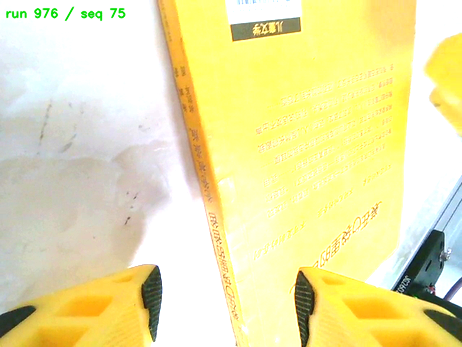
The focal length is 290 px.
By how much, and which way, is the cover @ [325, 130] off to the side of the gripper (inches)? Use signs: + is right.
1.8

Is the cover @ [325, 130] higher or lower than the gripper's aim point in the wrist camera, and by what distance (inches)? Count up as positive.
1.3

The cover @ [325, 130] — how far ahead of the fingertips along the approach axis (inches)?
2.3

